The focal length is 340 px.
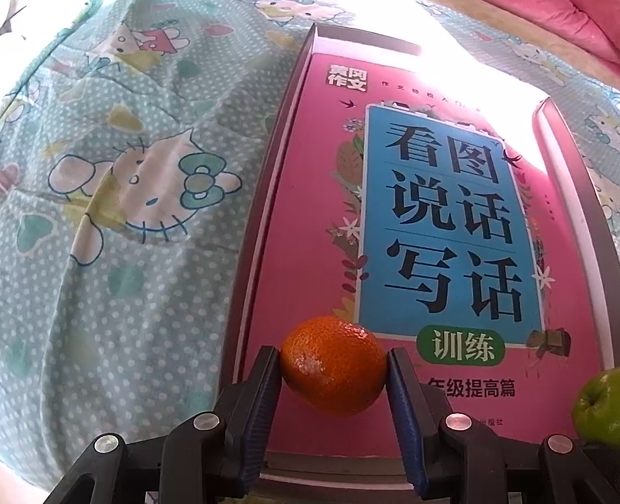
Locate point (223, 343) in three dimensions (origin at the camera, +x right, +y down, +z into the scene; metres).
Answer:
(-0.031, 0.032, 0.117)

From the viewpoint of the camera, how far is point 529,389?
14.5cm

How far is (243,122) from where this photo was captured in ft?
0.683

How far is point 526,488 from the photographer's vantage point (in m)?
0.054

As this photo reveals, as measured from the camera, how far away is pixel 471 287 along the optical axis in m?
0.169

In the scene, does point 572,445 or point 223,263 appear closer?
point 572,445

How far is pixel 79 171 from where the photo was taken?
0.579 feet

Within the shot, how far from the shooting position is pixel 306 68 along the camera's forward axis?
0.234 metres

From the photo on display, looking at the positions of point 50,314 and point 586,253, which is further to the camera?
point 586,253

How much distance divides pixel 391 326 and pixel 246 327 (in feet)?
0.220

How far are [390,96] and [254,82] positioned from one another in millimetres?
102

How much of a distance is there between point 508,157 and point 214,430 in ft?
0.850

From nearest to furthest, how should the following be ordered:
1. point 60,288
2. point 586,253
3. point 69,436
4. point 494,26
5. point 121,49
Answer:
point 69,436 → point 60,288 → point 586,253 → point 121,49 → point 494,26

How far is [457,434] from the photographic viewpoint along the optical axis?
2.64 inches

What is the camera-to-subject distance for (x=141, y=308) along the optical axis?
145 mm

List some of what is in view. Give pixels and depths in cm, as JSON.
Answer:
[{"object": "blue cartoon-cat sheet", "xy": [93, 220], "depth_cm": 16.0}, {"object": "grey tray", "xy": [254, 232], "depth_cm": 15.2}, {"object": "orange tangerine", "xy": [333, 364], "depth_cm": 10.3}]

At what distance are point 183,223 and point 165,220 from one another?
0.010 m

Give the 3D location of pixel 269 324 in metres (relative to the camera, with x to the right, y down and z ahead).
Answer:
(-0.019, 0.032, 0.151)
